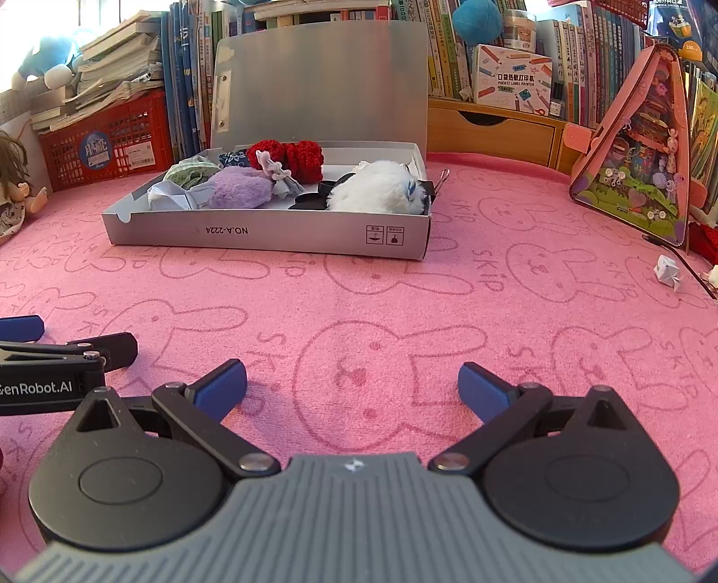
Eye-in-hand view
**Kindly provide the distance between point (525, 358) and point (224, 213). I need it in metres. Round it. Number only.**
0.23

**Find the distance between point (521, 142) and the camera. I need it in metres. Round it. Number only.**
0.43

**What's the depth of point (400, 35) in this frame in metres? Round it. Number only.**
0.36

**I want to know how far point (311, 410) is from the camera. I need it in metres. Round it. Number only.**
0.14

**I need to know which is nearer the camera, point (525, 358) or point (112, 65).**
point (525, 358)

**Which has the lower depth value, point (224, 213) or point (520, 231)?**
point (224, 213)

